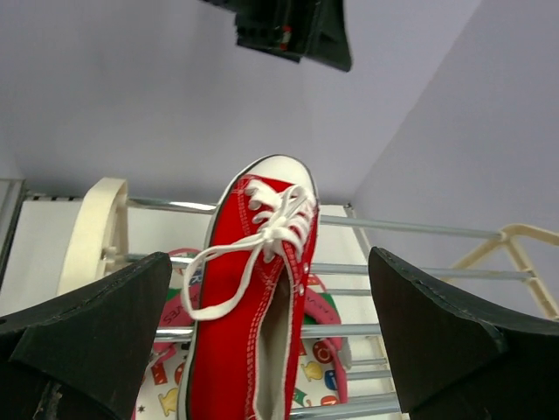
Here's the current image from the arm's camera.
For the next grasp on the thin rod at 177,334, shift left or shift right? left
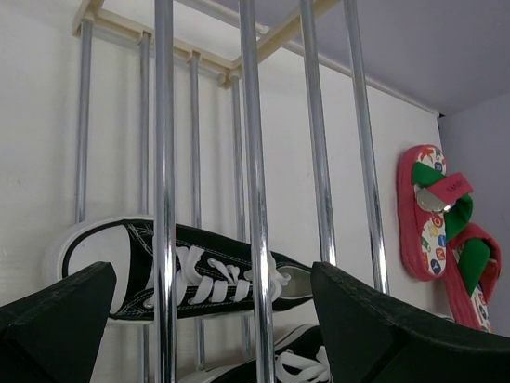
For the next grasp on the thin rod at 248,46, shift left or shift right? right
